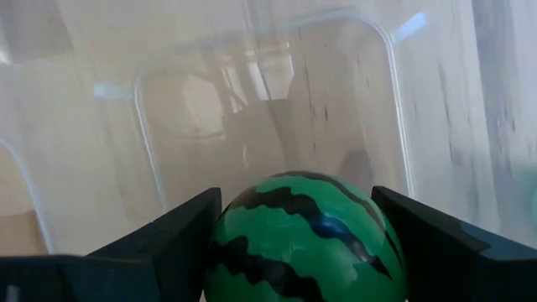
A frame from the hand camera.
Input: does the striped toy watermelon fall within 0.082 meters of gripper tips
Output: yes
